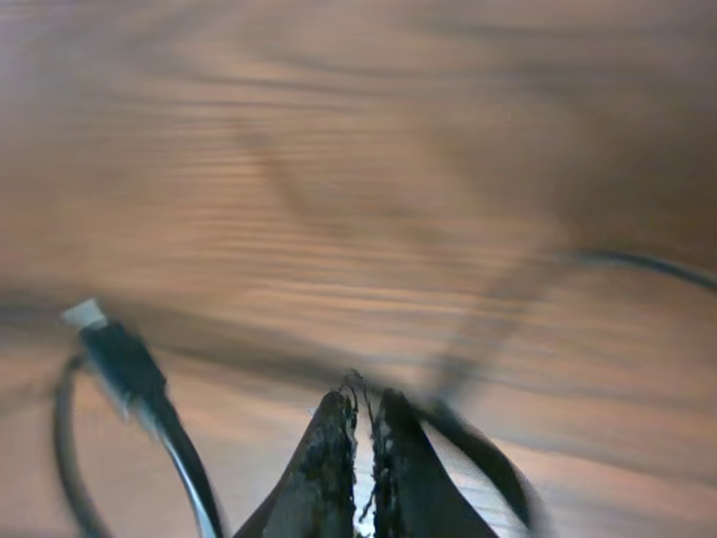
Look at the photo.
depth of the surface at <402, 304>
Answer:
I'd estimate 25.0 cm.
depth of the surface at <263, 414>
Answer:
I'd estimate 26.4 cm.
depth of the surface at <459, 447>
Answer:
I'd estimate 23.0 cm.
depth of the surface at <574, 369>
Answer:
I'd estimate 22.0 cm.
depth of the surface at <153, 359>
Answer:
I'd estimate 29.2 cm.
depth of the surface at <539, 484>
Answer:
I'd estimate 21.7 cm.
